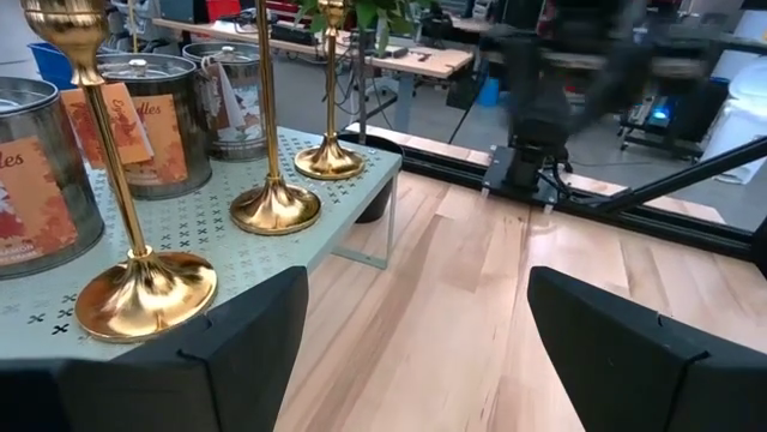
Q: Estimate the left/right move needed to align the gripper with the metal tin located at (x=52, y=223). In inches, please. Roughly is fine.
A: left by 8
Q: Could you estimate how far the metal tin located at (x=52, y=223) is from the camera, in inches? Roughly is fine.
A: 8
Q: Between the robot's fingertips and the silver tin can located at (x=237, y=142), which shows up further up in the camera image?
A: the silver tin can located at (x=237, y=142)
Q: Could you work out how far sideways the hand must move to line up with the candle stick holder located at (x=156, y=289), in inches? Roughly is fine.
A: left by 5
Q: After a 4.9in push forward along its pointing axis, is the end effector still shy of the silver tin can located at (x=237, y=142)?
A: yes
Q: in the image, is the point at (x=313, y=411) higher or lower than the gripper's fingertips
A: lower
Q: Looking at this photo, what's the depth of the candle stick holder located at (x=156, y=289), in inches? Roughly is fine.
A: 8
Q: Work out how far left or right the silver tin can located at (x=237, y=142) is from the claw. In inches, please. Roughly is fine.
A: left by 6
